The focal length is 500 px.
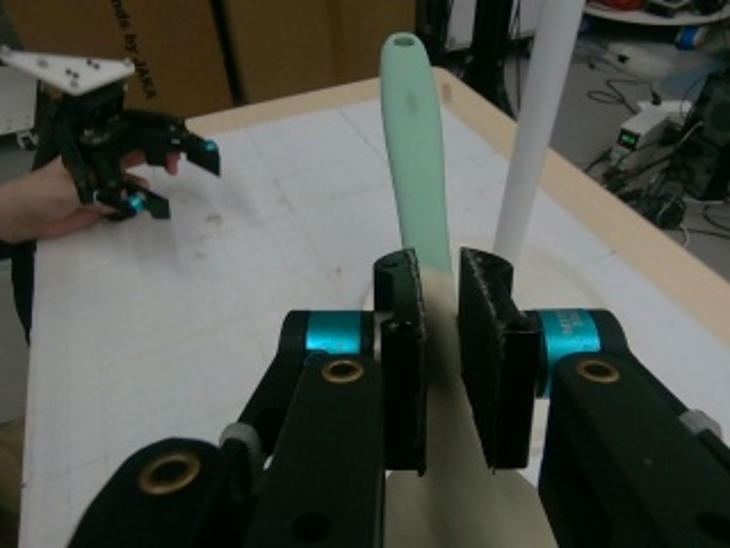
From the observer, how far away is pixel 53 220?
48.6 cm

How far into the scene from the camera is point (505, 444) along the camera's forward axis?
77 millimetres

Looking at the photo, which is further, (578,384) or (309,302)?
(309,302)

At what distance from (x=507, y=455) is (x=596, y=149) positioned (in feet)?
6.37

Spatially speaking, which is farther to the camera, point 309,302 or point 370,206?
point 370,206

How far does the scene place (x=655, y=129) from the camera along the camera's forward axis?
5.283ft

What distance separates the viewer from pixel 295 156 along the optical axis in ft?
1.98

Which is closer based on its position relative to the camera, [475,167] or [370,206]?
[370,206]

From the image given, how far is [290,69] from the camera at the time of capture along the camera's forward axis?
76.43 inches

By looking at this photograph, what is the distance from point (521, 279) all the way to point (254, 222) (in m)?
0.27

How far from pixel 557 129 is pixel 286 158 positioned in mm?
1591

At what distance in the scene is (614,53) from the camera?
7.670ft

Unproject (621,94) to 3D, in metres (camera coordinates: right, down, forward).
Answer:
(1.094, -0.764, 2.053)

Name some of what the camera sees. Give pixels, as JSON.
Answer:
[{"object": "handle", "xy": [416, 160]}]

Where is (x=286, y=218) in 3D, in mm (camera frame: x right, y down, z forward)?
(-81, -58, 519)

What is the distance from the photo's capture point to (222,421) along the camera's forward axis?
35.8 centimetres

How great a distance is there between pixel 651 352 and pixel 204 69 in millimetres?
1963

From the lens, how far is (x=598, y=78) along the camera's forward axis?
85.20 inches
